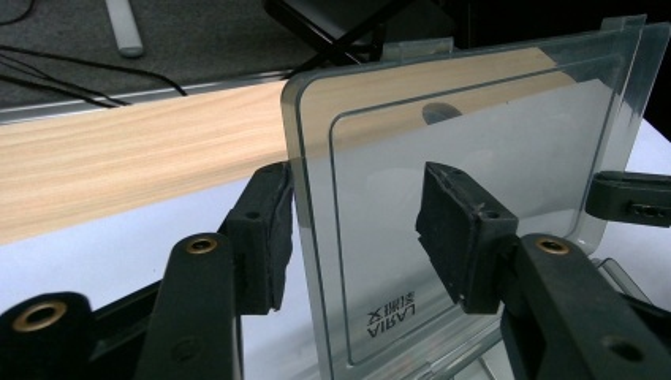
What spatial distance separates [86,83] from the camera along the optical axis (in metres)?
1.01

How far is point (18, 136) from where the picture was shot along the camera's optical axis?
22.2cm

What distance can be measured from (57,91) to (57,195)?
1.02 meters

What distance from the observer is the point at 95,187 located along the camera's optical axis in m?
0.22

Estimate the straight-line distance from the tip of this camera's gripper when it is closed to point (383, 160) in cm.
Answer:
2.2

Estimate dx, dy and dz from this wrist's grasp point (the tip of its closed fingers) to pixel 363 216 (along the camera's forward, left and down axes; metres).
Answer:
(0.013, 0.000, 0.003)

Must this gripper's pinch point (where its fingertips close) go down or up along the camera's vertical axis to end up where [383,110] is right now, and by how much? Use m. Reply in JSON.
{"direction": "up", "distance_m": 0.034}

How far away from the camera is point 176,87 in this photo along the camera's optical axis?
108.1 centimetres

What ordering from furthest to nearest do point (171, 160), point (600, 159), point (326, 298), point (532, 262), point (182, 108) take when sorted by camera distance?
point (182, 108) > point (171, 160) > point (600, 159) > point (326, 298) > point (532, 262)

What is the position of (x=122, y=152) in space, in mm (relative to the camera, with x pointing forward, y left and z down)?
(235, 146, -25)

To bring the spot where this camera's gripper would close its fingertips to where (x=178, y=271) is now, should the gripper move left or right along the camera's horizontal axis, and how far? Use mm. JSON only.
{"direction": "left", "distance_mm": 40}

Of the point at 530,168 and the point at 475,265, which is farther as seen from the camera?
the point at 530,168

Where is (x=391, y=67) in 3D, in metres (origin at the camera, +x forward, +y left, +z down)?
(0.113, -0.019, -0.040)

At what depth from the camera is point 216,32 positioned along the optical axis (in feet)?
4.16

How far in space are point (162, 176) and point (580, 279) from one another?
0.777 feet

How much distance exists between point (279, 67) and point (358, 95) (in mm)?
1241

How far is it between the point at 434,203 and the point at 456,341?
9.9cm

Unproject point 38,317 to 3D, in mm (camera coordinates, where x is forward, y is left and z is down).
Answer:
(60, 52, 23)

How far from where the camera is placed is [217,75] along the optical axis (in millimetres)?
1161

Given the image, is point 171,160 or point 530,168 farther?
point 171,160

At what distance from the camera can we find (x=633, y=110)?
189 mm

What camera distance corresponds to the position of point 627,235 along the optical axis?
0.954 feet

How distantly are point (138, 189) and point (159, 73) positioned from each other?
1044 mm

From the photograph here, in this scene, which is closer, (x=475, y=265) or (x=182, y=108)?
(x=475, y=265)

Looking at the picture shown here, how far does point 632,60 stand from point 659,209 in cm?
8.3

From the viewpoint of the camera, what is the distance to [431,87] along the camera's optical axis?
0.12 meters

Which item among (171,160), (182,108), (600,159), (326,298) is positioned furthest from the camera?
(182,108)
